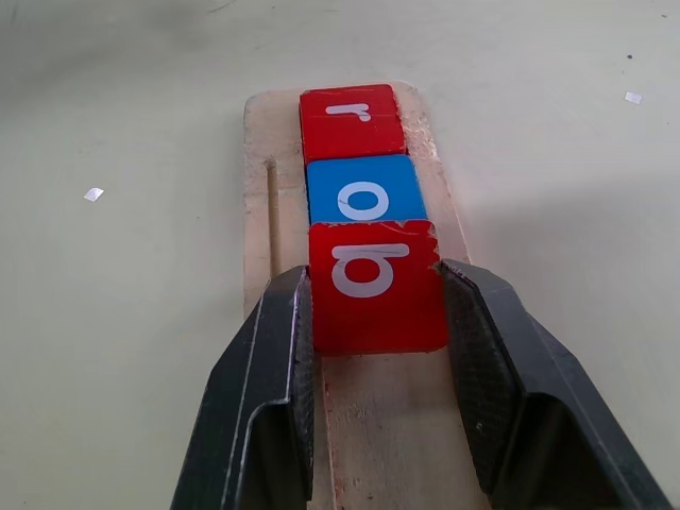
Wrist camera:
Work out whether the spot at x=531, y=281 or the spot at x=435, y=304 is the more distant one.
The spot at x=531, y=281, I'd say.
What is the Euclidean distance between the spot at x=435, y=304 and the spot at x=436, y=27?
Roughly 13.3 centimeters in a straight line.
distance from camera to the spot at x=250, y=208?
Approximately 12.5 centimeters.
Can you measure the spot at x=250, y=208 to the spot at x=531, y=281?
Around 8.2 centimeters, point to point.
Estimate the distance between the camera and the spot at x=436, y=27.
That's 17.2 centimeters.
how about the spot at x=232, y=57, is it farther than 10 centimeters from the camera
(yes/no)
yes
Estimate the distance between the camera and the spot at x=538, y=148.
It's 13.6 centimeters away.
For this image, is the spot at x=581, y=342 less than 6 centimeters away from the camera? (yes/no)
no
